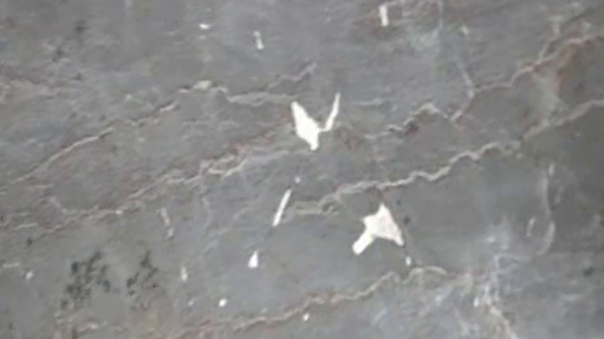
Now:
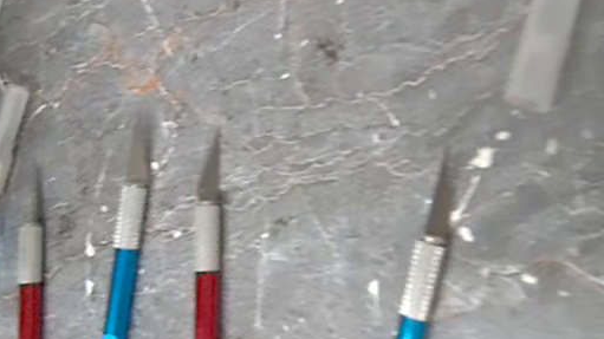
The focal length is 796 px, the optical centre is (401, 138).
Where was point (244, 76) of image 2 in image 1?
out of view
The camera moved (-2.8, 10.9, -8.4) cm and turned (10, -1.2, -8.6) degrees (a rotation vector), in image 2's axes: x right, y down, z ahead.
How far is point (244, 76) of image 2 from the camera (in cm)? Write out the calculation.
Same point in image 1: out of view, so can't triangulate
Estimated depth ≈ 26.5 cm
